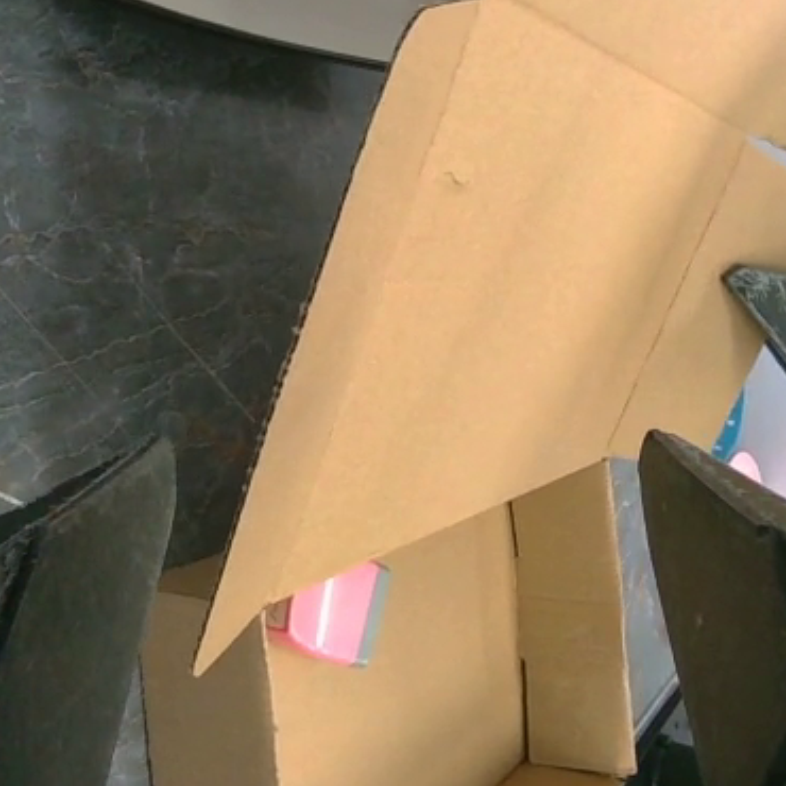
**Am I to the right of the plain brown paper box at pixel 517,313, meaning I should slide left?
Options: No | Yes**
No

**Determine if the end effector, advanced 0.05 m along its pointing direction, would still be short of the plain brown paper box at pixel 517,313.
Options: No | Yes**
Yes

